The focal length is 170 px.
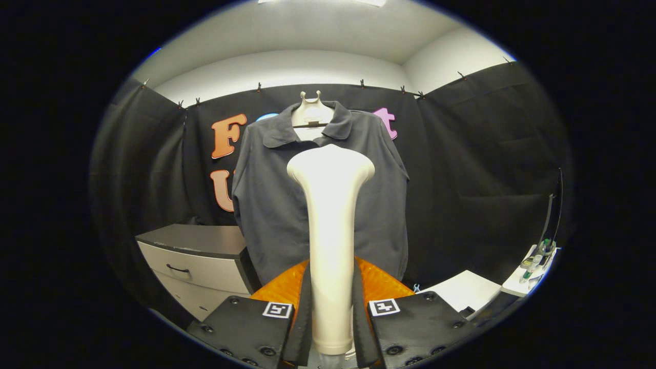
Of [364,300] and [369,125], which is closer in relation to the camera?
[364,300]

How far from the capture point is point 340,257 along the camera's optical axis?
11.3 cm

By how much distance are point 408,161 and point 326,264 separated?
1.231 metres

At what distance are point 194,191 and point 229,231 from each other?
76.5 cm

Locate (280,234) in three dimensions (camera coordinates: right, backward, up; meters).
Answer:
(-0.124, -0.379, -0.119)

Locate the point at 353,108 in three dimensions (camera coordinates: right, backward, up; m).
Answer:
(0.167, -1.102, 0.703)

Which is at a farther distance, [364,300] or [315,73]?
[315,73]

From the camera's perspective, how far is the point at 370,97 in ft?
3.680

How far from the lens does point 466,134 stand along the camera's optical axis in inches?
34.05

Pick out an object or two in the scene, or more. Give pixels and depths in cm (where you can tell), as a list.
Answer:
- dark grey polo shirt (266, 204): 38.2 cm
- white table (464, 289)
- cream garment steamer (331, 204)
- pale hanger (310, 110)

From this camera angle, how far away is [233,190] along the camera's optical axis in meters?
0.348

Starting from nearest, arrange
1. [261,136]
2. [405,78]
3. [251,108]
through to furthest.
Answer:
[261,136] → [251,108] → [405,78]

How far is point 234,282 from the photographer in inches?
13.57

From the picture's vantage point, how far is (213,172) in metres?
0.969

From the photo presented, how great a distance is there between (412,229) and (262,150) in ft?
3.852

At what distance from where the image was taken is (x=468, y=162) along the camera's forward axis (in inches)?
34.58

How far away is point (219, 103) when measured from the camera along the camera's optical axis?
0.945 meters

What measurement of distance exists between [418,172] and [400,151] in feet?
0.775
